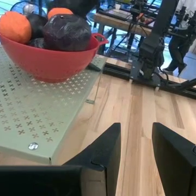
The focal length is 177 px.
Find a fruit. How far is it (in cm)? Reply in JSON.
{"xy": [66, 34], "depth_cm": 23.1}
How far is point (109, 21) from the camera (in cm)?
179.6
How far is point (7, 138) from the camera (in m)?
0.19
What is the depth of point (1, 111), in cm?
21.6
